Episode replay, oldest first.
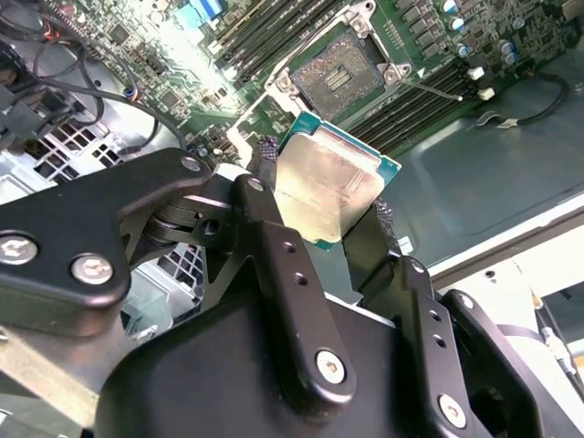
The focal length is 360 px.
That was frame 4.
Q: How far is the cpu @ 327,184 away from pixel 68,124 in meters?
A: roughly 0.278 m
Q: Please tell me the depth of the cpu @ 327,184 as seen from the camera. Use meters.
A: roughly 0.141 m
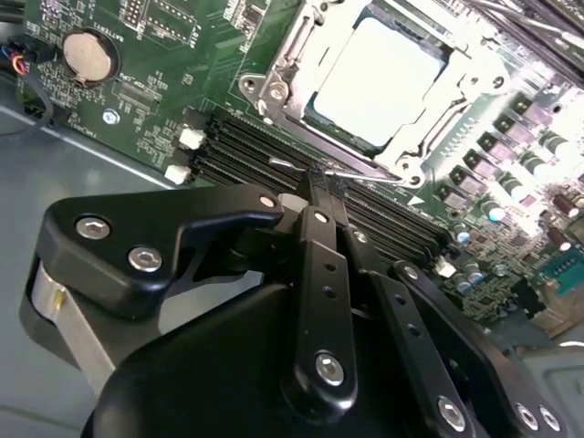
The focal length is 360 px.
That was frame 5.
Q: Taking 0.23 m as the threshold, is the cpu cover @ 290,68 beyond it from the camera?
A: no
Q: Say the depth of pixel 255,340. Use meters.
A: roughly 0.071 m
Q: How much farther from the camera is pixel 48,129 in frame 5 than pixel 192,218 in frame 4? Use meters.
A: 0.069 m
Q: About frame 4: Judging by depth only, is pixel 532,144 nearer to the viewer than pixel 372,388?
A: no
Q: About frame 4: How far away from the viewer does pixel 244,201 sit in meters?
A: roughly 0.101 m
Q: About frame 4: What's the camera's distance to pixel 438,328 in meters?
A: roughly 0.089 m
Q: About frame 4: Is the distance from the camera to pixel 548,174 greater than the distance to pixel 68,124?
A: no
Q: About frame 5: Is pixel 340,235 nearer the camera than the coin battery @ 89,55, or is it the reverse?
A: pixel 340,235
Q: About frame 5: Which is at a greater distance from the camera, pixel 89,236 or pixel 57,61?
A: pixel 57,61
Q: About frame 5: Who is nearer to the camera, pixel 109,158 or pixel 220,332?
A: pixel 220,332
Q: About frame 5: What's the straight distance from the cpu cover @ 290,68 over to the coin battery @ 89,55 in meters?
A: roughly 0.086 m
